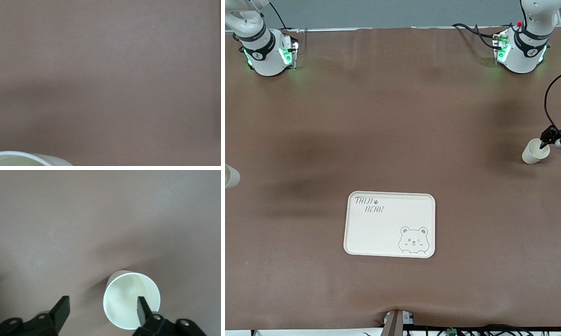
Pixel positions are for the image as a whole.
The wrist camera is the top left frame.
Query: how far apart the point at <121, 27> and the point at <95, 12>
[meters] Format: JSON
Result: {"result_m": 0.044}
Query: If I'm looking through this camera, how far away is the point at <121, 27> in meters? Format: JSON
Result: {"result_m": 0.426}
Query: Between the point at <9, 61> and the point at <84, 69>, what's the distance in meters? Format: JSON
Result: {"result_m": 0.112}
Query: What distance separates the point at <84, 69> from the camera in meters? Format: JSON
Result: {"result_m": 0.426}
Query: Can you measure the point at <99, 28> to the point at <47, 73> in meters? Format: JSON
Result: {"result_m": 0.101}
Query: Guess how far the point at <95, 12> is from the lens. [meters] Format: JSON
Result: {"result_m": 0.421}
Query: What depth would a depth sensor at the camera report for the point at <99, 28> in meters? Format: JSON
Result: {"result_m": 0.423}
Query: What's the distance from my viewpoint to the point at <9, 61> in meters? Format: JSON
Result: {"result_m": 0.416}
